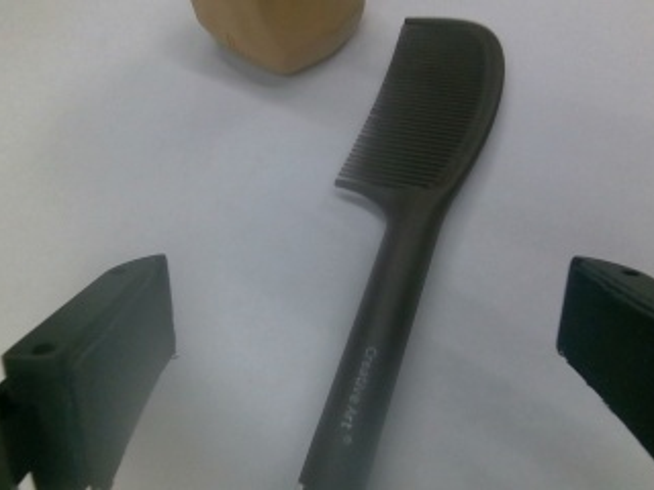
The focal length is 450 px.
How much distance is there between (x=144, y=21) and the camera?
0.813ft

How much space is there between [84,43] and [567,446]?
0.295 m

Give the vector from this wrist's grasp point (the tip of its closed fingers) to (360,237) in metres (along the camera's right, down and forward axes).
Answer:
(0.005, -0.009, 0.061)

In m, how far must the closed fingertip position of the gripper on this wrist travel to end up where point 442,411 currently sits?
0.064

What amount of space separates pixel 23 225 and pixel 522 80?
0.232 meters

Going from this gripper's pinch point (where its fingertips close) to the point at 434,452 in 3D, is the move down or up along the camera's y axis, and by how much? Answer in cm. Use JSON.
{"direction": "down", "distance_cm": 5.9}

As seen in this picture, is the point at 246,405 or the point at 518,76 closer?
the point at 246,405

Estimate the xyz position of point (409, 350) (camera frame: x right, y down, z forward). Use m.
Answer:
(0.028, 0.036, 0.153)

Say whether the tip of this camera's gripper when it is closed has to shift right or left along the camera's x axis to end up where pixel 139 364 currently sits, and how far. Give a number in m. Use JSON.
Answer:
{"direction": "left", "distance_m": 0.042}

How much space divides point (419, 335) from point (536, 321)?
1.55 inches

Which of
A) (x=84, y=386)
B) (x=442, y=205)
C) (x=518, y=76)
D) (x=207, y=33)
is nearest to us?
(x=84, y=386)

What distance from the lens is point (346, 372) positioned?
14.1cm

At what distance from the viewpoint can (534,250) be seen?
0.530ft

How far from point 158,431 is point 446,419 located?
98 millimetres

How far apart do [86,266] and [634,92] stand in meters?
0.239

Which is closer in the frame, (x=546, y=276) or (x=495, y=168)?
(x=546, y=276)

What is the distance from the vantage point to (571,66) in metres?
0.193

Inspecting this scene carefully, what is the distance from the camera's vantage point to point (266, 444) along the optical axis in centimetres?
14.7

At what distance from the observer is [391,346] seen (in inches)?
5.59

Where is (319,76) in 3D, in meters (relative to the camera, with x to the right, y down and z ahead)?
(-0.003, -0.080, 0.211)

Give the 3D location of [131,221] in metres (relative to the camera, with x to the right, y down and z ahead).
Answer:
(-0.085, -0.010, 0.192)

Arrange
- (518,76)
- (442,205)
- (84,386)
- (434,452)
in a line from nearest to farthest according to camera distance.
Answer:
(84,386)
(434,452)
(442,205)
(518,76)

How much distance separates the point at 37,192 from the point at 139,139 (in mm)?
54

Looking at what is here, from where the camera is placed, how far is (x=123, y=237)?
0.190m

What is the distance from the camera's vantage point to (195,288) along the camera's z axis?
0.175 metres

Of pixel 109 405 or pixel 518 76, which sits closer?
pixel 109 405

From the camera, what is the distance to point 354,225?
176 millimetres
